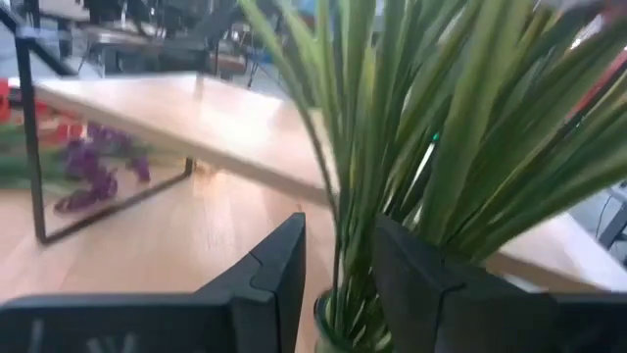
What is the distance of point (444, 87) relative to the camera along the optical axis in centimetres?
9.6

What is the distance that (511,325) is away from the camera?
0.043 m

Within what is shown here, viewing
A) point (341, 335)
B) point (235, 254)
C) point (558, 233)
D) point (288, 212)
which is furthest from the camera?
point (288, 212)

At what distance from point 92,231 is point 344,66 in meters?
0.326

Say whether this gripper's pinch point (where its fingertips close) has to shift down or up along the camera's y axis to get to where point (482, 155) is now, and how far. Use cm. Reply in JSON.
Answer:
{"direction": "up", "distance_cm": 2.5}

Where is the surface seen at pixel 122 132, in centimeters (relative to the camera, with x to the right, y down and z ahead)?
(-12.8, -2.9, 21.3)

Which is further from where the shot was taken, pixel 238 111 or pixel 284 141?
pixel 238 111

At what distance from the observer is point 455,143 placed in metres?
0.095

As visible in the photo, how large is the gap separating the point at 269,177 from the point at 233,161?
1.01 inches

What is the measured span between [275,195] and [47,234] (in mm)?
265

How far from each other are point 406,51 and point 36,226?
13.20 inches

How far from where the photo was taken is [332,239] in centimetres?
40.8

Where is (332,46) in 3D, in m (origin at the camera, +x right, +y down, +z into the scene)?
(0.006, -0.041, 0.102)

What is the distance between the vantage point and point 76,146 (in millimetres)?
362

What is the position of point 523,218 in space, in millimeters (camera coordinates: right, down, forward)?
(65, 13, 98)

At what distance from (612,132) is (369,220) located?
72 mm

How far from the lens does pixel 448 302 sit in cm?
6.1

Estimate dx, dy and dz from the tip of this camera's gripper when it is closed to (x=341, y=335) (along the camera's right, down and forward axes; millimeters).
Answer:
(-1, 41, 10)

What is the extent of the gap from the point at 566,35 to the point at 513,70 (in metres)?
0.015

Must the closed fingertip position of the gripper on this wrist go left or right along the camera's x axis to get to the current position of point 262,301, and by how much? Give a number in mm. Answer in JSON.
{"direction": "left", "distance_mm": 20}

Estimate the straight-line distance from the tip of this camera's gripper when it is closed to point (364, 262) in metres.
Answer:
0.013

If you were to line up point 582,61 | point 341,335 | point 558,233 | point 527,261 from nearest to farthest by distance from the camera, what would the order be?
point 582,61, point 341,335, point 527,261, point 558,233

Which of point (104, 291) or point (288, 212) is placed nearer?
point (104, 291)

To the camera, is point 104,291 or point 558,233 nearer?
point 558,233

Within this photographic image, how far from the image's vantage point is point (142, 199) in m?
0.382

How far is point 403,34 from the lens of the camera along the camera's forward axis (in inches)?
3.71

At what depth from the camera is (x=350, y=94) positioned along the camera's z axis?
0.336ft
